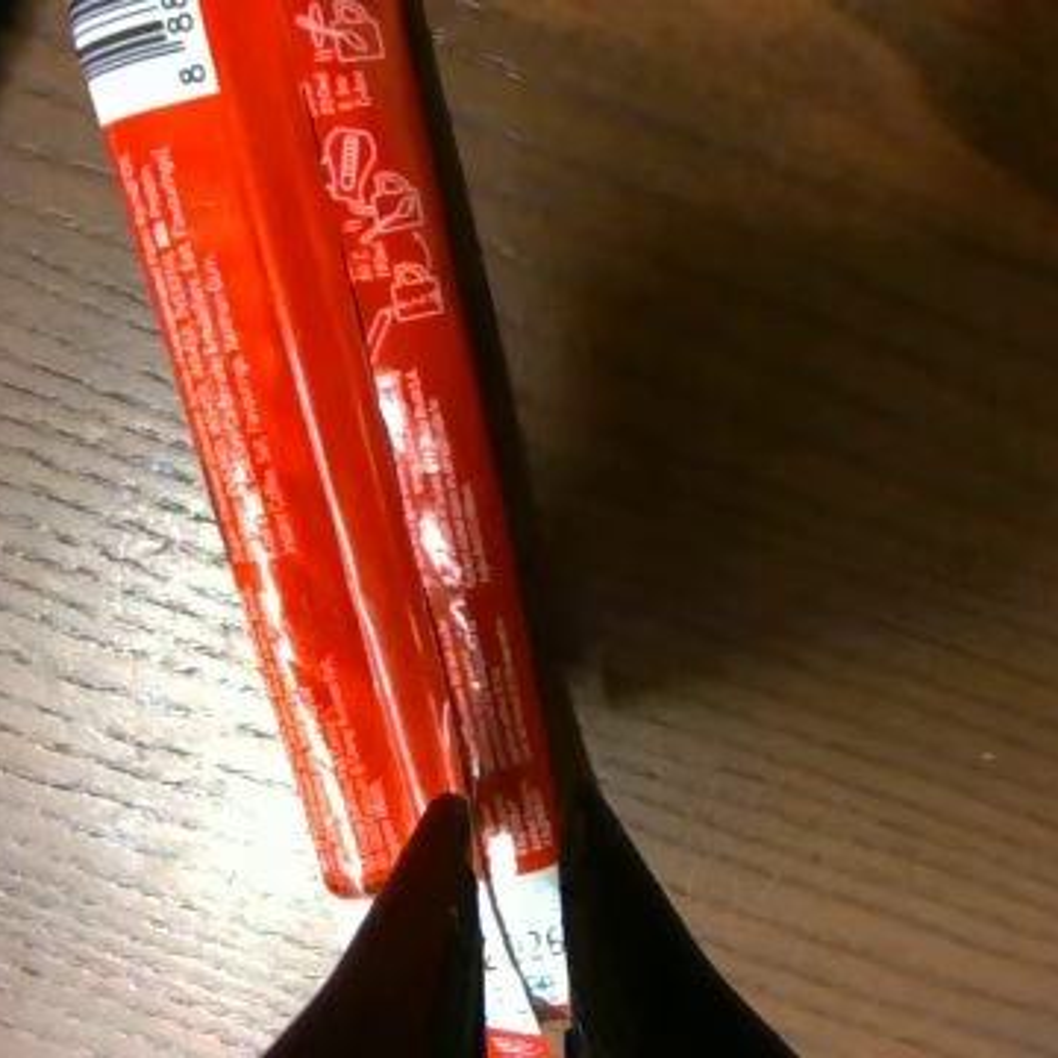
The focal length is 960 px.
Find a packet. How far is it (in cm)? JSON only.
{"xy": [251, 89], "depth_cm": 8.1}
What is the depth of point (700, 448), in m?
0.10
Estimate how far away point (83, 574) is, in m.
0.11
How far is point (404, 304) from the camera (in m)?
0.09
